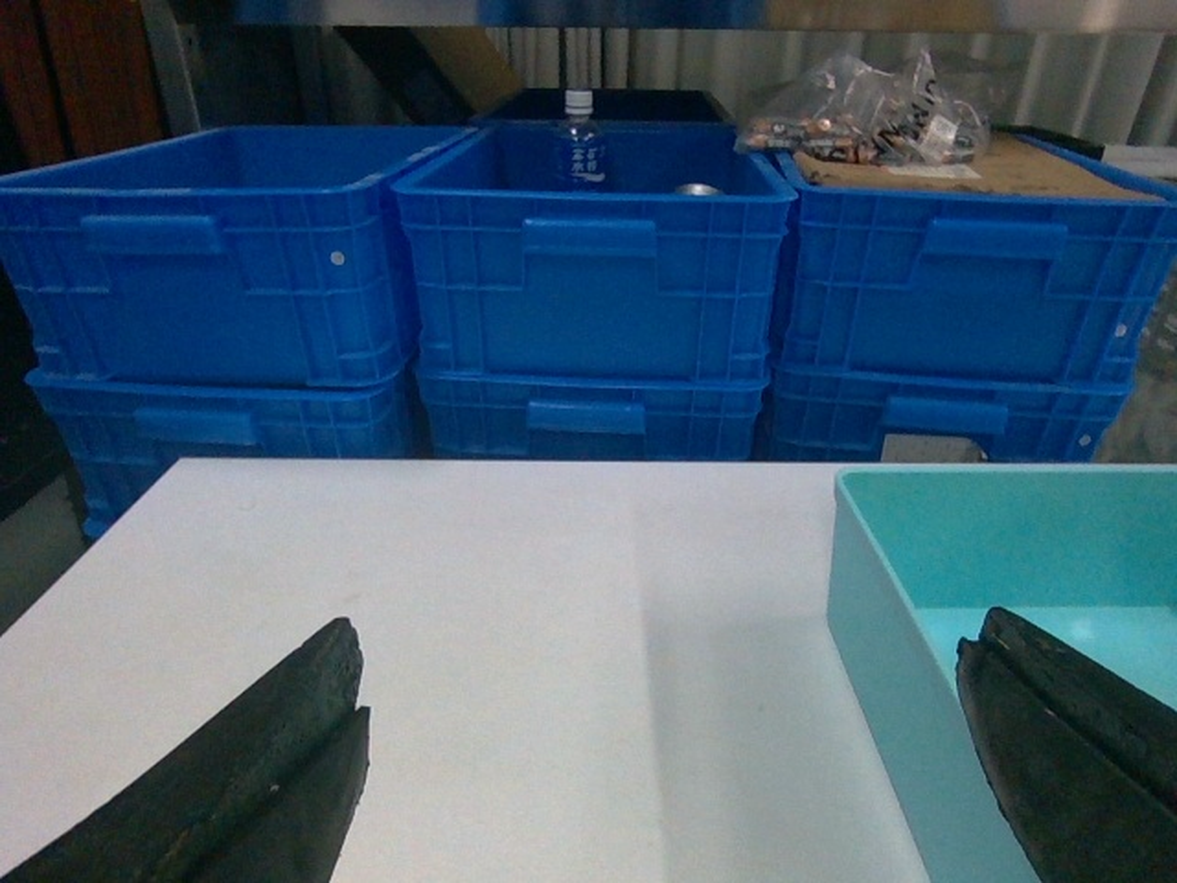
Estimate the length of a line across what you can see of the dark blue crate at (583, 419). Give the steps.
True size ~ 29.1 cm
Endpoints: (429, 414), (753, 425)
Size in the image = sqrt((753 - 429)**2 + (425 - 414)**2) = 324 px
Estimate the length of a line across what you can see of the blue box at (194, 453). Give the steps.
True size ~ 30.4 cm
Endpoints: (70, 453), (414, 453)
Size in the image = 414 - 70 = 344 px
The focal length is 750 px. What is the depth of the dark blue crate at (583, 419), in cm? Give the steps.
Depth = focal length * true size / size in the image = 750 * 29.1 / 324 = 67.4 cm
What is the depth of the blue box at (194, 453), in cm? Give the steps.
Depth = focal length * true size / size in the image = 750 * 30.4 / 344 = 66.3 cm
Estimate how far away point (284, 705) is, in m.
0.080
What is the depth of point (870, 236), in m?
0.610
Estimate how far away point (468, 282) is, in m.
0.611
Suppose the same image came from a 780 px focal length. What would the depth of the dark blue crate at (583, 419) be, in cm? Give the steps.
Depth = focal length * true size / size in the image = 780 * 29.1 / 324 = 70.1 cm
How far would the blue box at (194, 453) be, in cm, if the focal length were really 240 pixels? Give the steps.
Depth = focal length * true size / size in the image = 240 * 30.4 / 344 = 21.2 cm
